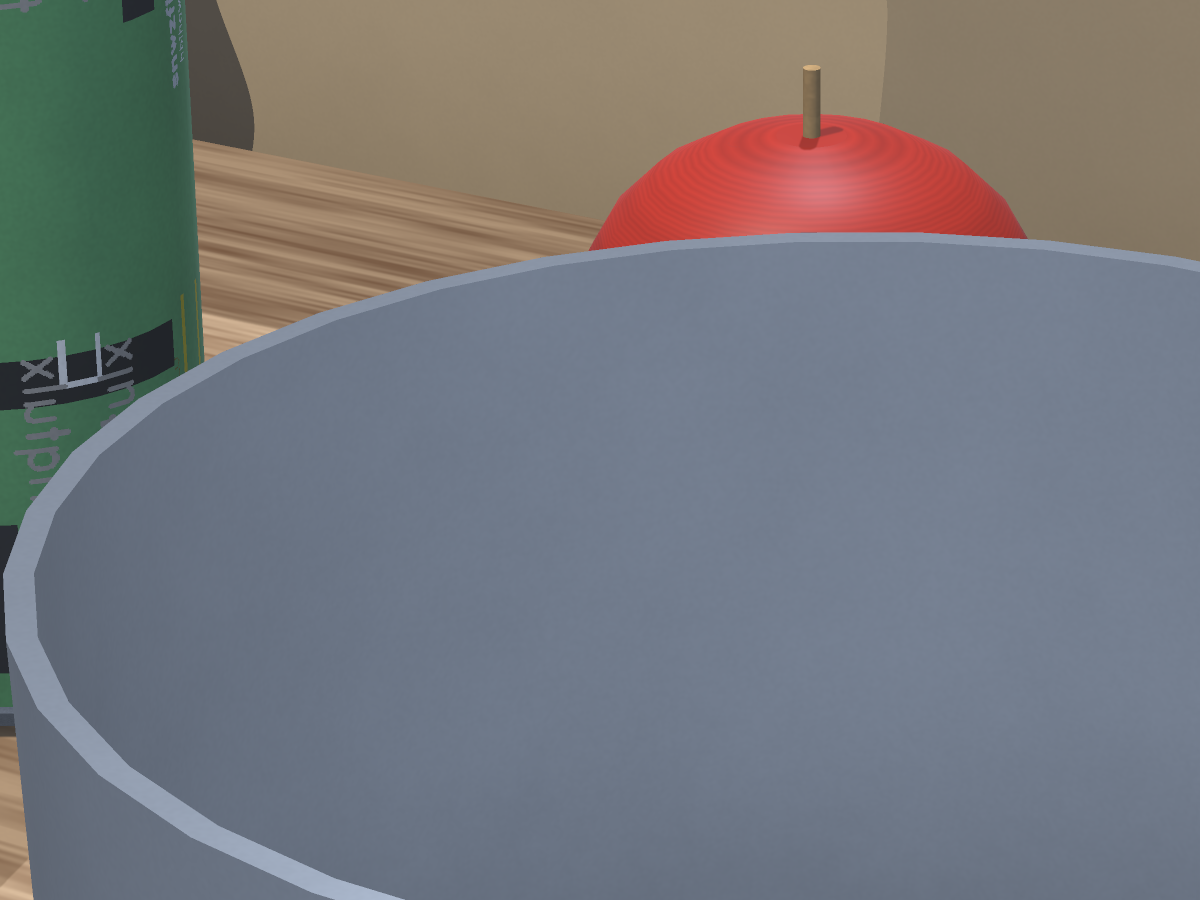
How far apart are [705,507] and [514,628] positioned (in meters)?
0.027

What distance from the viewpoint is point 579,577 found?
522mm

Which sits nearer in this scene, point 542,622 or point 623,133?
point 542,622

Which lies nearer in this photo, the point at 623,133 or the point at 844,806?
the point at 844,806

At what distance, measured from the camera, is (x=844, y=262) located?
20.20 inches

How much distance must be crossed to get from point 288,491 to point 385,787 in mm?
43

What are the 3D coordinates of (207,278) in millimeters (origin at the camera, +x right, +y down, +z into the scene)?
(-67, -29, 765)

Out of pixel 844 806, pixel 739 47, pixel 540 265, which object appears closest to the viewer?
pixel 540 265

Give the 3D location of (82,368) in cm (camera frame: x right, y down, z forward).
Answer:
(-6.9, -1.1, 59.1)

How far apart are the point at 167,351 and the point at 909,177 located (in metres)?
0.108

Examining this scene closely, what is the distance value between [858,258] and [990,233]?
4.72 inches

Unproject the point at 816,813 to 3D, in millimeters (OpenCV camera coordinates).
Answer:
(26, 44, 540)

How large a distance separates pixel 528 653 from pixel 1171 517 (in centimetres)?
7.6

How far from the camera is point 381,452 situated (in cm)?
50.2

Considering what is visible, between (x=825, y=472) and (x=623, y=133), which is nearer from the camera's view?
(x=825, y=472)

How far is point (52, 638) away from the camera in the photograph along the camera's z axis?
44.3 cm

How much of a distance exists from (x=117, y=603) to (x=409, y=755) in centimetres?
6.1

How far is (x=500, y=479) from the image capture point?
20.19 inches

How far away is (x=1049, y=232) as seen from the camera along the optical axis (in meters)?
0.742

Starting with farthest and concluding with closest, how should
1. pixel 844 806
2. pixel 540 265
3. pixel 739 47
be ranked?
pixel 739 47, pixel 844 806, pixel 540 265

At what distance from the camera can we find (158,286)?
0.596 m

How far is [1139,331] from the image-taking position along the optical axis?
508 millimetres

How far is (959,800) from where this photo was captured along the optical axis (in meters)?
0.538
